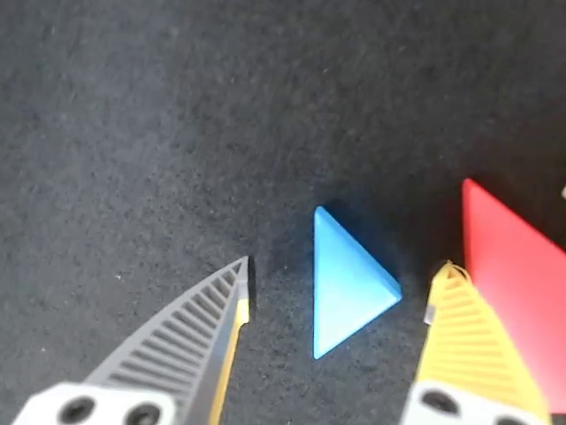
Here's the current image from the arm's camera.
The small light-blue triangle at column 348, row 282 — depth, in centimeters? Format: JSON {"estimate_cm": 11.4}
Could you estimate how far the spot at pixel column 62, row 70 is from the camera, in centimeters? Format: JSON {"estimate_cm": 11.7}
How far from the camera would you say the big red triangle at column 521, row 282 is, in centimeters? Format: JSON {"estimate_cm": 10.2}
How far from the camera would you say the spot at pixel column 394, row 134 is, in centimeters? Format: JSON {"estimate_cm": 10.1}
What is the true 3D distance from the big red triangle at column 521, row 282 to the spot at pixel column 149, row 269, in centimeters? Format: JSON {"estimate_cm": 10.8}
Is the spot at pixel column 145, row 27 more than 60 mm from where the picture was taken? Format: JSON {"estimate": true}
